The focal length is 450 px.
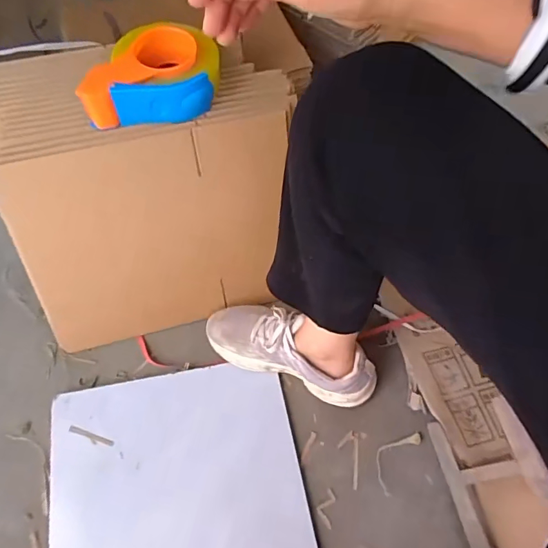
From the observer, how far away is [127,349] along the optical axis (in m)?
0.684

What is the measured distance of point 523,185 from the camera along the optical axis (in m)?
0.355

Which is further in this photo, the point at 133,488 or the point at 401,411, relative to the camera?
the point at 401,411

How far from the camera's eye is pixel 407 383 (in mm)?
675

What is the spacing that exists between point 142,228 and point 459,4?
18.53 inches

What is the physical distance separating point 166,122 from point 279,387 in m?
0.404

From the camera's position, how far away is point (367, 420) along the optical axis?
65.9cm

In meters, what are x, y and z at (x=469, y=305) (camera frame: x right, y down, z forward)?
(0.158, 0.025, 0.374)

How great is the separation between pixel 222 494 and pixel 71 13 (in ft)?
2.678

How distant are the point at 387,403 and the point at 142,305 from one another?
1.279ft

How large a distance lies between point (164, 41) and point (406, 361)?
0.559m

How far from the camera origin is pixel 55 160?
21.25 inches

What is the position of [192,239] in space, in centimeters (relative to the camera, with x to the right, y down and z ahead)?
(-12.0, -5.1, 64.5)

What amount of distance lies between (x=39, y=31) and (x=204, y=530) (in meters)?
1.043

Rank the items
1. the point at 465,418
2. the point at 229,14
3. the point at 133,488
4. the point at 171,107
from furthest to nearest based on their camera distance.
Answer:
the point at 465,418 > the point at 133,488 > the point at 171,107 > the point at 229,14

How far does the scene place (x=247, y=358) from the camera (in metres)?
0.654

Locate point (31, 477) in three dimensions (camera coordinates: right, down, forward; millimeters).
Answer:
(-328, 274, 598)

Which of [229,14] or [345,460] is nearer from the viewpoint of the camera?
[229,14]

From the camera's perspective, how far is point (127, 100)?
51.3 cm

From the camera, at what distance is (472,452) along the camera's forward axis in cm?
62.6

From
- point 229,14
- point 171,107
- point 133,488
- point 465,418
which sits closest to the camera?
point 229,14

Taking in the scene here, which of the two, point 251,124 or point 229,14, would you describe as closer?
point 229,14

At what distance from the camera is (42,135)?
0.546 m
